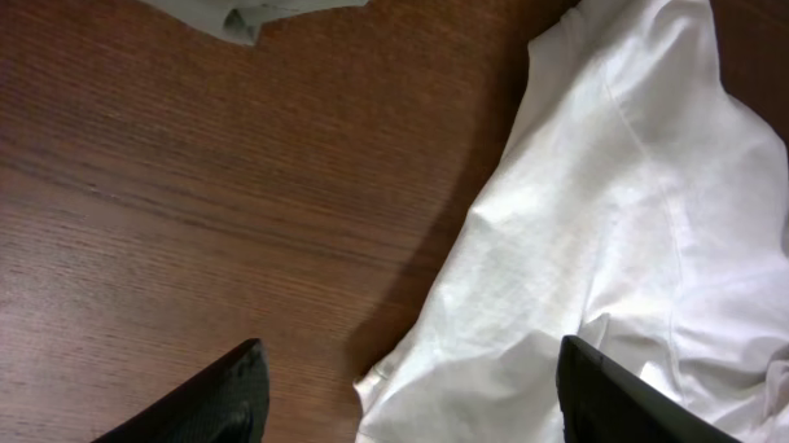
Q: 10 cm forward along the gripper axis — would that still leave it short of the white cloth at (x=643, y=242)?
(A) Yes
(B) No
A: (B) No
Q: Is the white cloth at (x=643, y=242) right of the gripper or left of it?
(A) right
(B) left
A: (A) right
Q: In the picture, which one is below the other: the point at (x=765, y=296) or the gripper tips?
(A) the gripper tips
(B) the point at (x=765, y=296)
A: (A) the gripper tips
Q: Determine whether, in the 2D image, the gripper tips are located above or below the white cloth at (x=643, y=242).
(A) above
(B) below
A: (B) below
